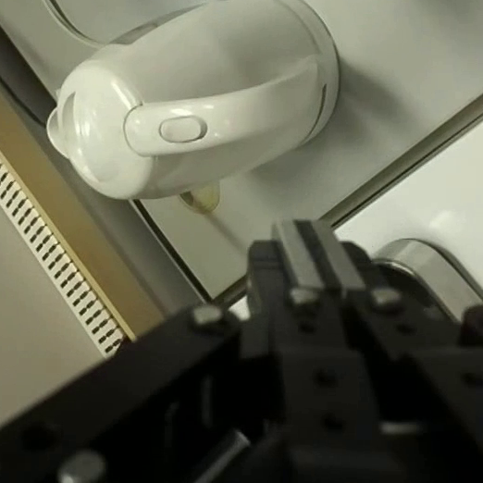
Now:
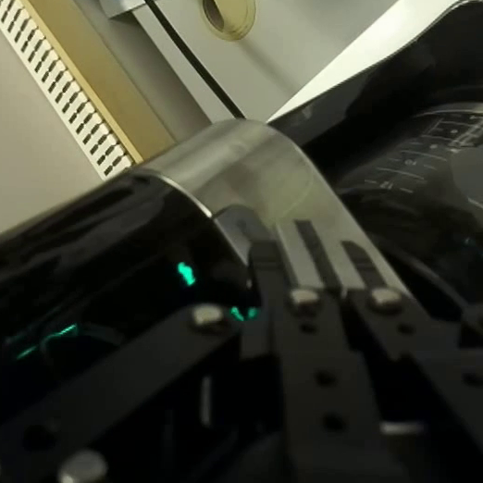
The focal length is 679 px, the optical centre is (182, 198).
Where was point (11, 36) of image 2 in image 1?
[11, 215]
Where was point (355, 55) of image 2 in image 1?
hidden
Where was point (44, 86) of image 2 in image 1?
[46, 266]
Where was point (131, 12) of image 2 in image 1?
hidden
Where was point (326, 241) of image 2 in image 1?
on the gripper
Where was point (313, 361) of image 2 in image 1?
on the gripper
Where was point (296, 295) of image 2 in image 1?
on the gripper
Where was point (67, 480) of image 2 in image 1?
on the gripper
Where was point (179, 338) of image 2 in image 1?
on the gripper
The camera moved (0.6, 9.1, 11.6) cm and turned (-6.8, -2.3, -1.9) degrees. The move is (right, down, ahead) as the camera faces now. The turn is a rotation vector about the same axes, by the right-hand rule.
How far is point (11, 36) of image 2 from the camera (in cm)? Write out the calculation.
In image 1: (11, 215)
Lens distortion: small
With the camera's turn undone = (11, 215) rotated by (6.8, 2.3, 1.9) degrees = (40, 129)
Parallax in y = 129 - 36 = 93 px
Pixels from centre = 129 - 198 = -69 px
Depth = (focal length · move down - pixels from centre · move ahead) / parallax = (679 · 9.1 - (-69) · 11.6) / 93 = (6178.9 - (-800.4)) / 93 = 6979.3 / 93 = 75.0 cm
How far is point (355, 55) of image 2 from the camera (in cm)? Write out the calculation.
In image 1: hidden, so can't triangulate
Depth ≈ 45.4 cm
